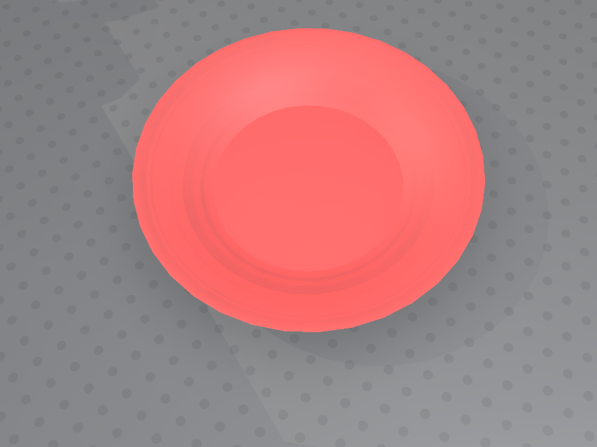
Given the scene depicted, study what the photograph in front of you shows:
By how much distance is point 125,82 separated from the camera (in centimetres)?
45.0

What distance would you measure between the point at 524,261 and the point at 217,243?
15.7cm

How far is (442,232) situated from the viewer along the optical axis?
38.4cm

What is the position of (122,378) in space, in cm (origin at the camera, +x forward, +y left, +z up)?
(37.1, 8.4, -7.4)

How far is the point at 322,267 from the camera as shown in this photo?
39.1 centimetres

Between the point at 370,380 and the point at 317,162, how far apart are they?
0.399ft

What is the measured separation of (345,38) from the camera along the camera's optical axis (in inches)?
17.03

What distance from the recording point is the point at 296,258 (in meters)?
0.393

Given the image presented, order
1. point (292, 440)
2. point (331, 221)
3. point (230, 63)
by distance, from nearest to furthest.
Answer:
1. point (292, 440)
2. point (331, 221)
3. point (230, 63)

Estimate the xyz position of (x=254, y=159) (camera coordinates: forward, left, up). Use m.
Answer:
(0.420, 0.024, 0.035)

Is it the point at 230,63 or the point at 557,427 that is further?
the point at 230,63

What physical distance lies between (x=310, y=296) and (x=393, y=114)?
0.385 ft

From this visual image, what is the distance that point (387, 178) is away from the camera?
1.356 ft

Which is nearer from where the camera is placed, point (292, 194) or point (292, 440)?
point (292, 440)

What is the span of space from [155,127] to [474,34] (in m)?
0.197

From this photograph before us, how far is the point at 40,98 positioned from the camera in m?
0.446

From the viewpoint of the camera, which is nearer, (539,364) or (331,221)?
(539,364)

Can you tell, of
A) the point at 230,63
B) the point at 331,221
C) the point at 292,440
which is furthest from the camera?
the point at 230,63

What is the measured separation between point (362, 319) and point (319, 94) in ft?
0.467

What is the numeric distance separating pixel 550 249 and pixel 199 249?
0.587 ft

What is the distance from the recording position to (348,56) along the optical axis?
43.3cm

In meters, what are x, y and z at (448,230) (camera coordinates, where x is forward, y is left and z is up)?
(0.383, -0.074, -0.004)

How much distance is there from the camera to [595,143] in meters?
0.426
